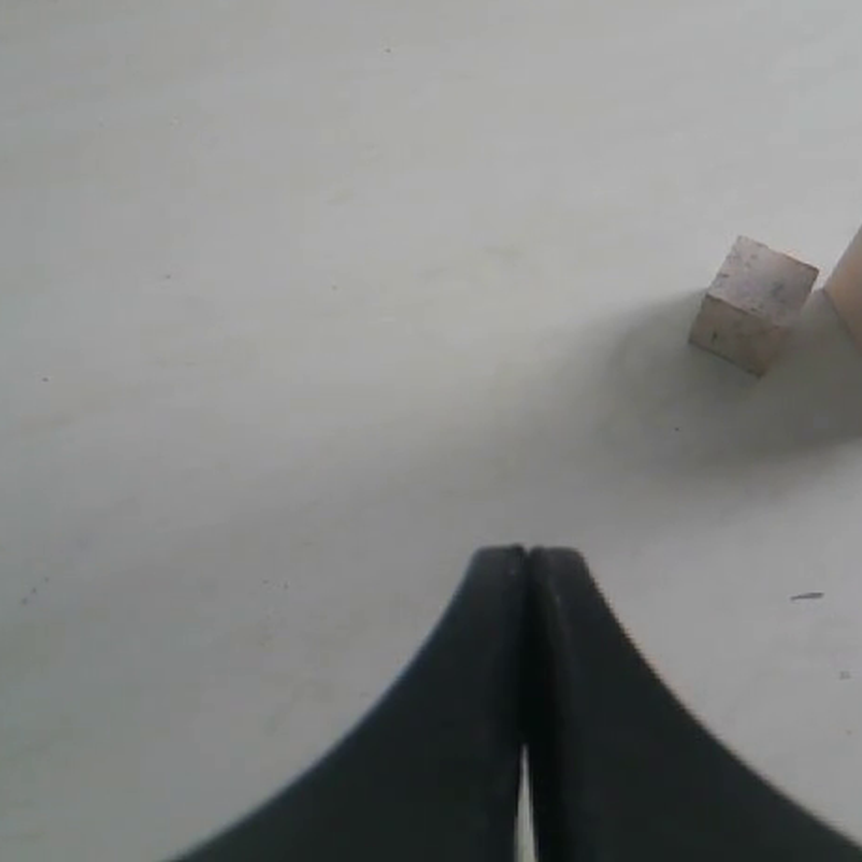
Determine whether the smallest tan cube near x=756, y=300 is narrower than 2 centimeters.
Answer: nope
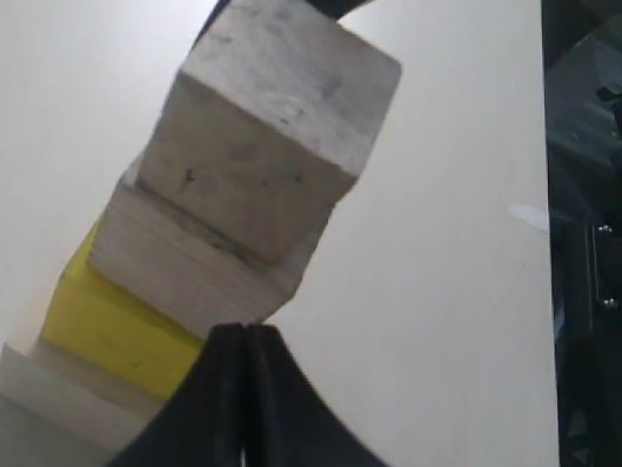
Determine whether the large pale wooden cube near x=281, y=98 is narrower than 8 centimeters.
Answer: yep
